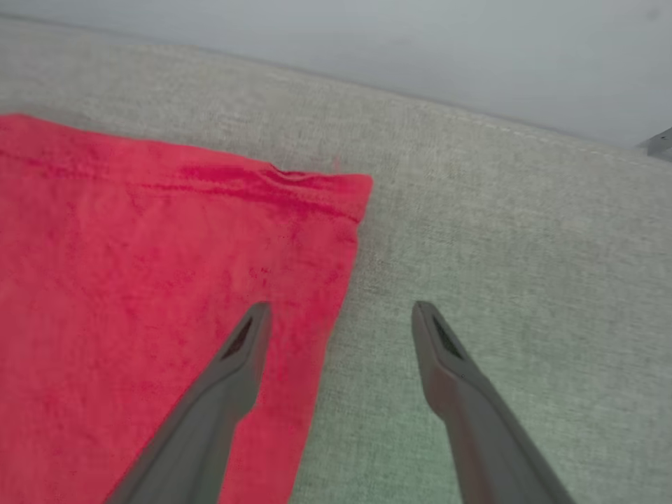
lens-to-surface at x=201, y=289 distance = 5.8 inches.
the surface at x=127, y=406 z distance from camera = 5.5 inches.
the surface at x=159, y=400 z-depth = 5.4 inches.
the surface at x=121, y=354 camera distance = 5.7 inches.
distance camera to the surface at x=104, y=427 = 5.4 inches.
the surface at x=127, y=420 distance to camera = 5.4 inches.
